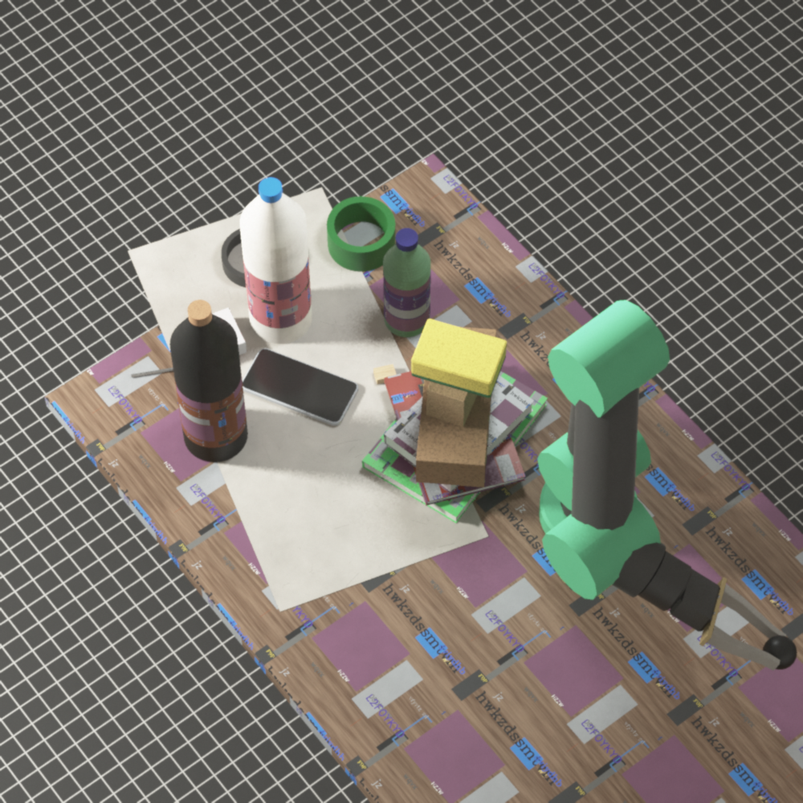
1. Depth estimate for pixel column 584, row 441, please. In metres, please.
3.04m
2. Which is closest to the camera between pixel column 795, row 230 and the phone at column 299, row 386?
the phone at column 299, row 386
3. Given 4m, is the bottle at column 406, row 285 nearer the camera than that? (yes/no)
yes
4. Need depth of pixel column 562, row 474 from the camera. In metres, please.
3.21m
5. Distance of pixel column 101, row 426 from the lens? In metres, please.
3.44m
6. Estimate the distance that separates the phone at column 299, row 386 and the bottle at column 406, row 285. In metres, please.
0.21m
7. Pixel column 604, row 708: more than 1m from the lens or not? (yes/no)
yes
